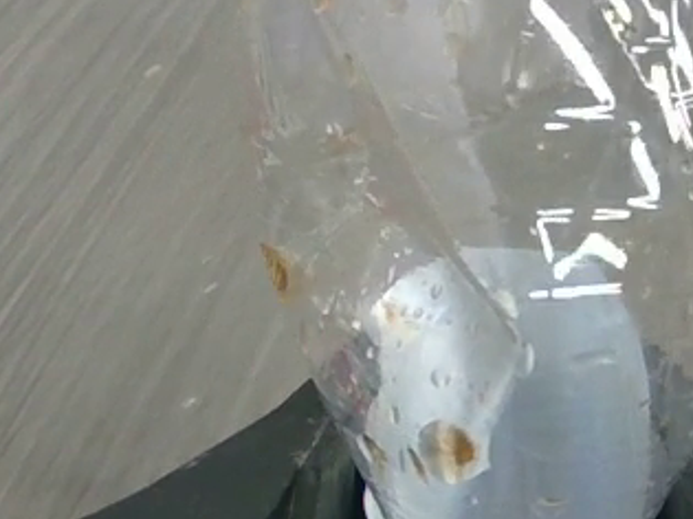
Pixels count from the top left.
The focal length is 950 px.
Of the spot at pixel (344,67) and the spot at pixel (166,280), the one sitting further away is the spot at pixel (166,280).
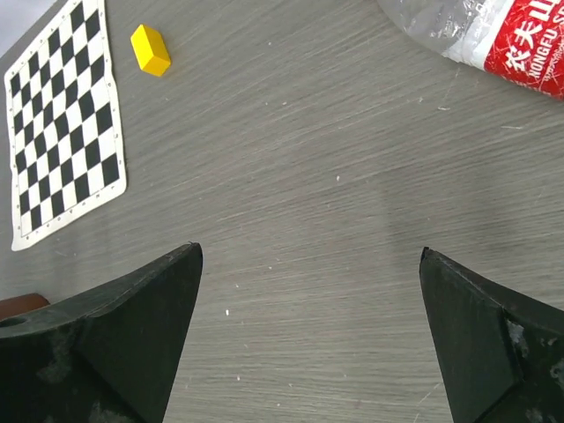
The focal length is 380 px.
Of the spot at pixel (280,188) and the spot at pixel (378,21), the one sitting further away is the spot at pixel (280,188).
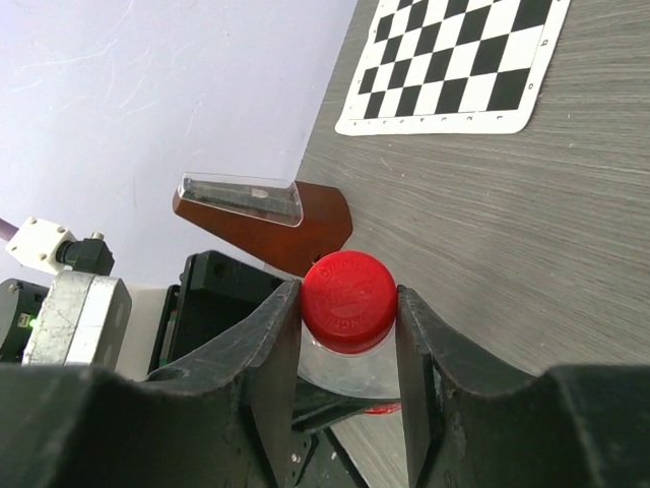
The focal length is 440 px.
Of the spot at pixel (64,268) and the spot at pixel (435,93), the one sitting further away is the spot at pixel (435,93).
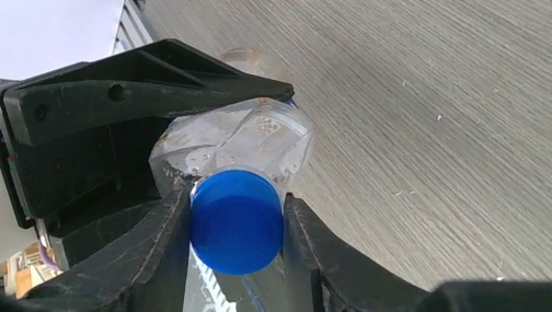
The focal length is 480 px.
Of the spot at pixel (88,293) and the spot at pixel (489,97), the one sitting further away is the spot at pixel (489,97).
